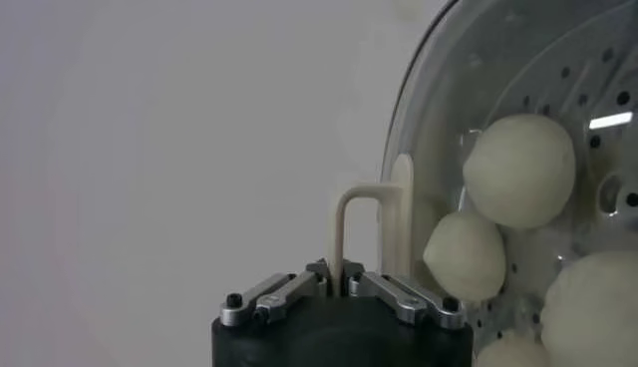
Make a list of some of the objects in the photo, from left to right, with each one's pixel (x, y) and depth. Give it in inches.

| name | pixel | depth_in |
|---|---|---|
| white steamed bun | [465, 252] | 10.1 |
| white steamed bun | [518, 173] | 7.7 |
| white steamed bun | [589, 315] | 5.3 |

